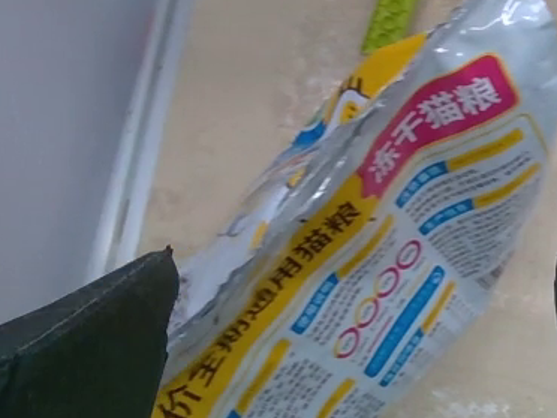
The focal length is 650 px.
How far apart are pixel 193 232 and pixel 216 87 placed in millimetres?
129

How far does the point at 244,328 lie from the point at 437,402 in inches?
9.88

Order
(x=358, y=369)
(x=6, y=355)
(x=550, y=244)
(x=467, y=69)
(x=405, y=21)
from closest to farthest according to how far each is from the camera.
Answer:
1. (x=6, y=355)
2. (x=467, y=69)
3. (x=358, y=369)
4. (x=550, y=244)
5. (x=405, y=21)

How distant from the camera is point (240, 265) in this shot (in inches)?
10.65

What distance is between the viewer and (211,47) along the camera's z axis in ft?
1.931

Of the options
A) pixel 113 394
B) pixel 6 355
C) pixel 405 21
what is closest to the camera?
pixel 6 355

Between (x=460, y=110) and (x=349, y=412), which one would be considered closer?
(x=460, y=110)

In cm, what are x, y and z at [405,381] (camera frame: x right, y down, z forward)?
(7.6, 10.2, 38.3)

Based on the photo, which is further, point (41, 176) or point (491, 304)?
point (41, 176)

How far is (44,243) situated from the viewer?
553 millimetres

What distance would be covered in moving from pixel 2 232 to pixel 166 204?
12.2 centimetres

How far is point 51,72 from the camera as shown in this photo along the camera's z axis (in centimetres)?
52.5

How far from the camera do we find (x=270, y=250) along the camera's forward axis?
27.4 centimetres

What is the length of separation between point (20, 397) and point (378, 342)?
277mm

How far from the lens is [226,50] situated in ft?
1.918

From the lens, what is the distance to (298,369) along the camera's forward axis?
1.065ft

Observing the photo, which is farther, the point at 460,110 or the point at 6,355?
the point at 460,110

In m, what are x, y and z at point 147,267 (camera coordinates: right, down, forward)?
(-0.025, 0.011, 0.137)

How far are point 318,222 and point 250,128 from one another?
11.69 inches

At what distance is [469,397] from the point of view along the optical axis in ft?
1.574

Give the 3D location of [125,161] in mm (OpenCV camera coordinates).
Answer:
(-131, -43, 598)

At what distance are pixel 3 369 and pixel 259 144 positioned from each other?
0.475 meters

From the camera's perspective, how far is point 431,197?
320 millimetres
